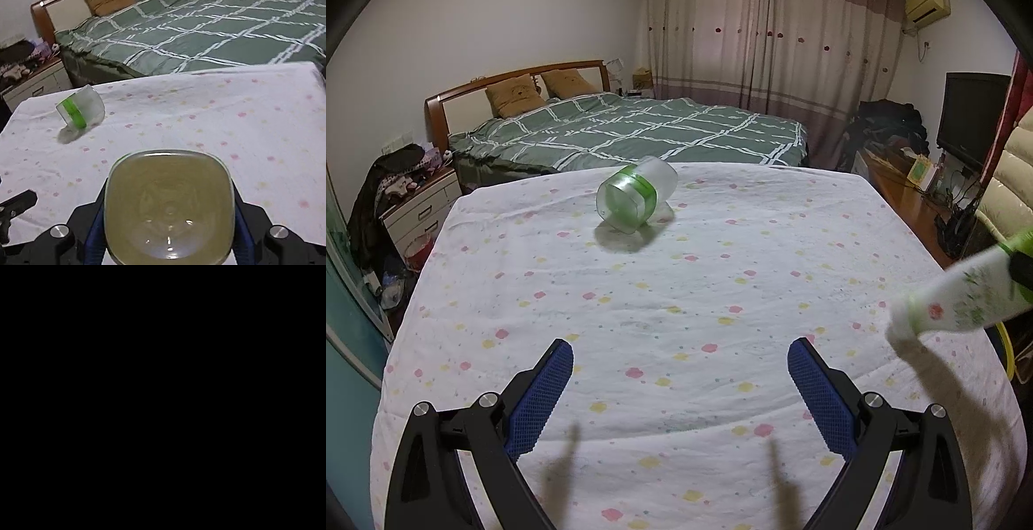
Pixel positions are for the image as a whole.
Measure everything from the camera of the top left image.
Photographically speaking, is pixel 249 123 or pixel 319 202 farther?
pixel 249 123

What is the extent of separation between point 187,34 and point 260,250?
131.9 cm

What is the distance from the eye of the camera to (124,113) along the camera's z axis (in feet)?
1.332

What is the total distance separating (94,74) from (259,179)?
4.549 ft

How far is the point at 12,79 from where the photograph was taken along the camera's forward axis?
5.426ft

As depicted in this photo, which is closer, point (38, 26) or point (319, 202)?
point (319, 202)

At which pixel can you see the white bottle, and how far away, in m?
(168, 218), 0.088 m

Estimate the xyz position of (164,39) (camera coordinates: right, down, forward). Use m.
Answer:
(0.007, -0.500, 1.269)

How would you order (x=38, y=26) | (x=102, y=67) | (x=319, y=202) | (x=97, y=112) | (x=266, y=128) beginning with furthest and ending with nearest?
(x=38, y=26) > (x=102, y=67) > (x=97, y=112) > (x=266, y=128) > (x=319, y=202)

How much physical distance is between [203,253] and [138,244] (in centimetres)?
2.4

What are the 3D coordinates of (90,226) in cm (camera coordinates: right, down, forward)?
(-2.6, 3.4, 8.2)

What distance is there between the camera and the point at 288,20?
3.557 feet

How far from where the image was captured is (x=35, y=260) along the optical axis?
0.197ft

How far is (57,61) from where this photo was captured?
185.4cm

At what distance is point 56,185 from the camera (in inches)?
12.27

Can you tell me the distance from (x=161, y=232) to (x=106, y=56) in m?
1.354

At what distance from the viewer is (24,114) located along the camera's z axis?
0.505 metres

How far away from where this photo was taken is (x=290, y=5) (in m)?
1.338
